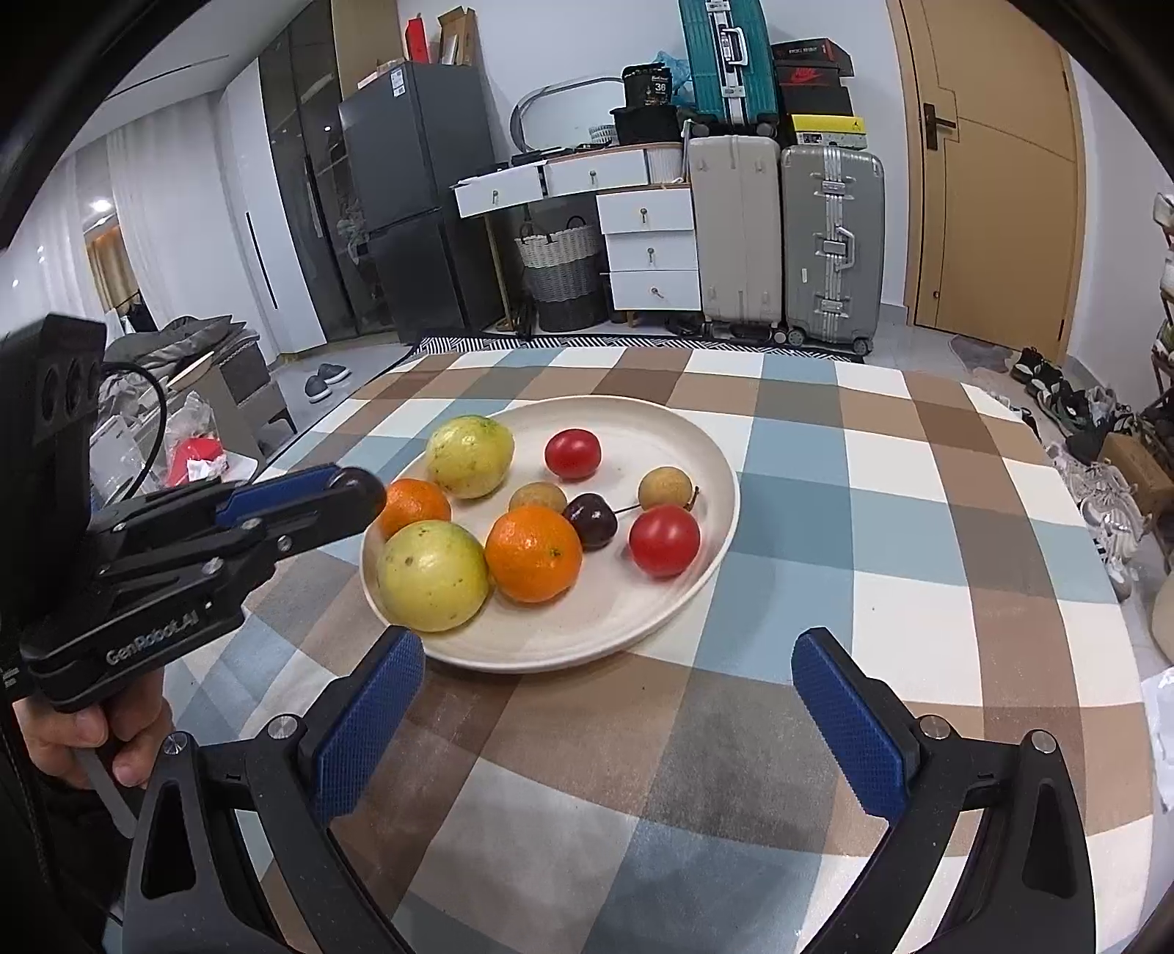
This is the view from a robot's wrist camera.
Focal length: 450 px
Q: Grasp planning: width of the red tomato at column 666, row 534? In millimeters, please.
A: Roughly 31 millimeters.
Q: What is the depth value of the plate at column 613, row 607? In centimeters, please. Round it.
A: The plate at column 613, row 607 sits about 19 centimeters away.
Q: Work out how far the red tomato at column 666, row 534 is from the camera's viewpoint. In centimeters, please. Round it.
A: About 19 centimeters.
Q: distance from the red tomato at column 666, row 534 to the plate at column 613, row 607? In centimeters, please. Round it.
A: Estimated: 4 centimeters.
